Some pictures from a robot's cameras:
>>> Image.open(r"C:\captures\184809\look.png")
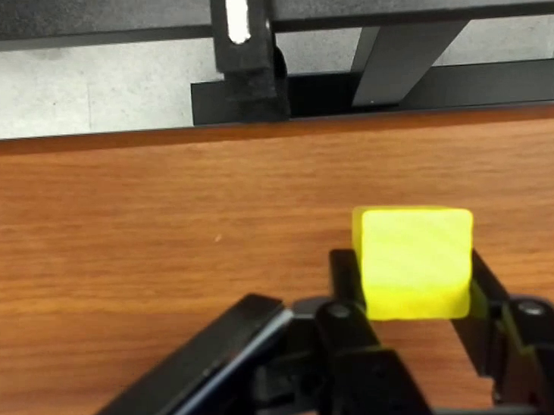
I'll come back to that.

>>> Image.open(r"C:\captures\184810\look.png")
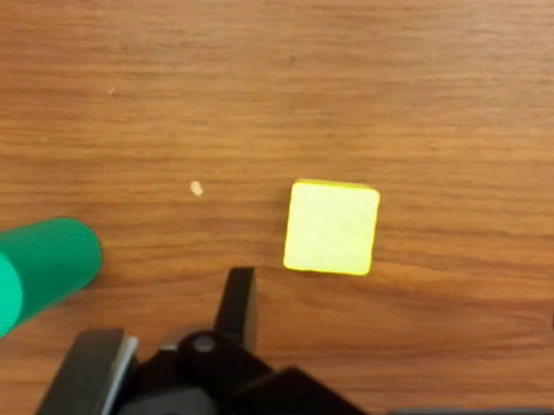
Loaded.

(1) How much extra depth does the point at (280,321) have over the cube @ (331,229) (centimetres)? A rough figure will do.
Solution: 4
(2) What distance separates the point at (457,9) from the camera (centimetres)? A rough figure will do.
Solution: 21
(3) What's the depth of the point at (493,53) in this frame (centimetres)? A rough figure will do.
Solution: 22
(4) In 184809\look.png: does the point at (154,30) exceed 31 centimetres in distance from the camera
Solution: No.
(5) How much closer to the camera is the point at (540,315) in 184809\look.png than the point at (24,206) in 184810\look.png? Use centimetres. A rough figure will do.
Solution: 12
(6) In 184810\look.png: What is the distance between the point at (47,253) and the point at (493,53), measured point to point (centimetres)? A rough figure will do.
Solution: 18
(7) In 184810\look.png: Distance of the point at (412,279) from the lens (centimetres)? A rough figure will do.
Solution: 23
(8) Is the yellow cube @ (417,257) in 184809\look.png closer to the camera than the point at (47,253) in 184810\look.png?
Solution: Yes.
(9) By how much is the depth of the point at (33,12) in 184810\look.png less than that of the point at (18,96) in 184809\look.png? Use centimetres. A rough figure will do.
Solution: 82
